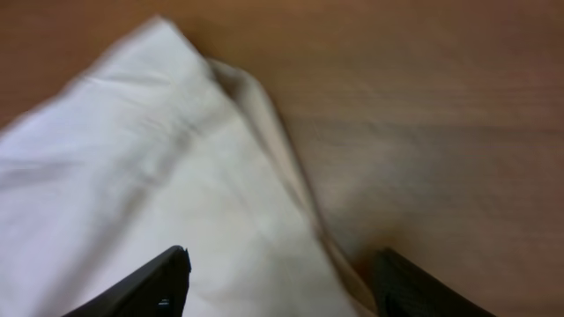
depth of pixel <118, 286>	2.6in
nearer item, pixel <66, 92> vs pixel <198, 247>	pixel <198, 247>
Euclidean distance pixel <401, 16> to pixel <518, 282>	6.4in
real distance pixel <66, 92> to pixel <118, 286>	10.4in
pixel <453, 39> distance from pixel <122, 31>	10.3in
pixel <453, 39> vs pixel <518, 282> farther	pixel <453, 39>
